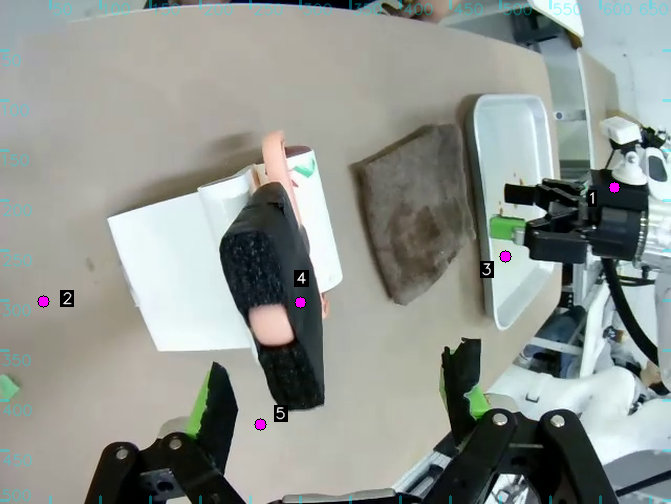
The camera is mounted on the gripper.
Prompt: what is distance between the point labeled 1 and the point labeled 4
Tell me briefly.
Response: Roughly 31.4 centimetres in a straight line.

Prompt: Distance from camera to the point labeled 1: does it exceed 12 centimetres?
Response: Yes.

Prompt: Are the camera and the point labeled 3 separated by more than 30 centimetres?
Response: Yes.

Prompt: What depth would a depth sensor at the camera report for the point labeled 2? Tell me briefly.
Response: The camera is 19.4 centimetres from the point labeled 2.

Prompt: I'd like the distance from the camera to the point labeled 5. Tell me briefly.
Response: Roughly 32.4 centimetres from the viewpoint.

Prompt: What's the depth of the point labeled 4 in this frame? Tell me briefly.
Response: I'd estimate 15.0 centimetres.

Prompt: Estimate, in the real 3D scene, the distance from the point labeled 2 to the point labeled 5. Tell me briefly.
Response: 21.5 centimetres or so.

